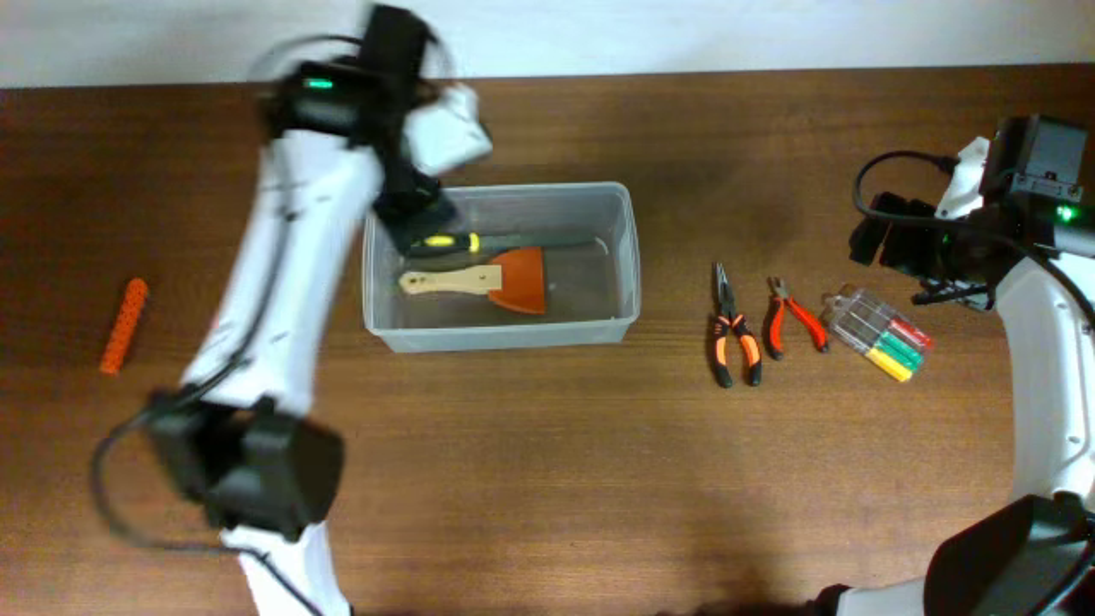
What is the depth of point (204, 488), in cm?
51.1
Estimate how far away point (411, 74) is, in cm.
61.5
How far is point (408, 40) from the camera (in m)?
0.61
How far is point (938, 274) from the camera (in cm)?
68.3
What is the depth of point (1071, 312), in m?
0.49
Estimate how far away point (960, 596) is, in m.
0.46
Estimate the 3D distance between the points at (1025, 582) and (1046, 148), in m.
0.33
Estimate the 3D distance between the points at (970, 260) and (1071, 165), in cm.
9.6
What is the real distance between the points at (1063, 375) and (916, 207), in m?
0.27
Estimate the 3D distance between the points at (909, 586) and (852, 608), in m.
0.10
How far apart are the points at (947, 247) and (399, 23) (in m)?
0.48
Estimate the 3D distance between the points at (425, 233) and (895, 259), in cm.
42.8
